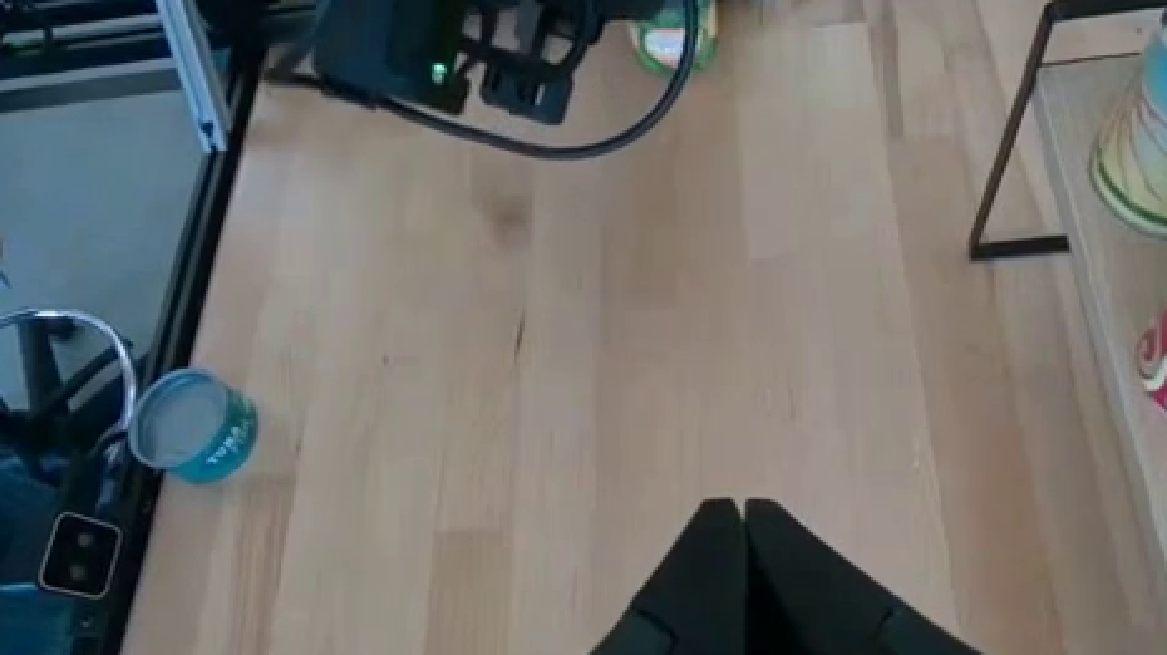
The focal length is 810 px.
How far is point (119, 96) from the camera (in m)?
1.86
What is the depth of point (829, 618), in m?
0.07
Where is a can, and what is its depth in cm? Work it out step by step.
Location: (194, 427)
Edges: (139, 404), (252, 447)
Span in the image = √((252 - 139)² + (447 - 404)²) = 121 px
Real span ≈ 7.4 cm
Depth = focal length × real span / span in the image = 810 × 7.4 / 121 = 49.5 cm
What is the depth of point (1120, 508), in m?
0.42
